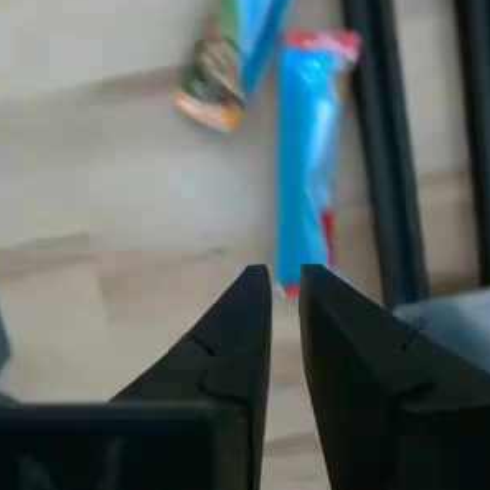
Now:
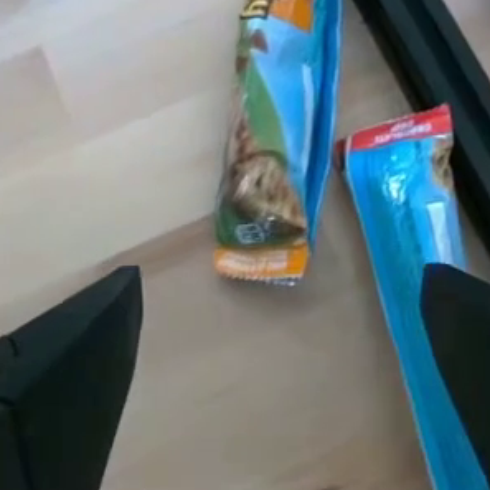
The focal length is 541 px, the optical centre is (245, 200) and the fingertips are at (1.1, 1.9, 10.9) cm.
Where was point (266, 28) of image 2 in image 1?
out of view
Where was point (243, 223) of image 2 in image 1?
[200, 81]
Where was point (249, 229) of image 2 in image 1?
[203, 86]
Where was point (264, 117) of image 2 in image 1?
[231, 13]
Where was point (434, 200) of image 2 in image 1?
[328, 102]
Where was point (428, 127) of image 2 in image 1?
[340, 46]
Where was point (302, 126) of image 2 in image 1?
[258, 19]
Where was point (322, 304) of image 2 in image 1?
[240, 145]
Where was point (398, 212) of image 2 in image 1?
[304, 101]
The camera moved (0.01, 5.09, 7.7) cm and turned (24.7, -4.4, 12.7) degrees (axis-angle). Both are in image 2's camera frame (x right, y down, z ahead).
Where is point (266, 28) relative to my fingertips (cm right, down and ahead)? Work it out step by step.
Same point in image 1: out of view, so can't triangulate
Estimated depth: about 17.7 cm
Right of the camera = (x - centre x) * depth / focal length = (266 - 245) * 17.7 / 541 = 0.7 cm
Down from the camera = (y - centre y) * depth / focal length = (28 - 200) * 17.7 / 541 = -5.6 cm
Offset = (right, down, depth) - fingertips = (0.7, -5.6, 17.7) - (1.1, 1.9, 10.9) = (-0.4, -7.5, 6.8) cm
Would the fingertips close on that exact spot? no
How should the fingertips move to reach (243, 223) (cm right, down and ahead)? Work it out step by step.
Same point in image 1: (200, 81)
Lens distortion: small
Without the rotation = (200, 81) rotated by (-24.7, 4.4, -12.7) degrees = (243, 324)
Disparity in y = 324 - 223 = 101 px
Pixels from centre = 324 - 200 = 124 px
Depth = (focal length * move down - pixels from centre * move ahead) / disparity = (541 * 5.09 - 124 * 7.7) / 101 = (2753.69 - 954.8) / 101 = 1798.89 / 101 = 17.8 cm
Right of the camera = (x - centre x) * depth / focal length = (243 - 245) * 17.8 / 541 = -0.1 cm
Down from the camera = (y - centre y) * depth / focal length = (223 - 200) * 17.8 / 541 = 0.8 cm
Offset = (right, down, depth) - fingertips = (-0.1, 0.8, 17.8) - (1.1, 1.9, 10.9) = (-1.2, -1.1, 6.9) cm
Would the fingertips close on that exact spot? no
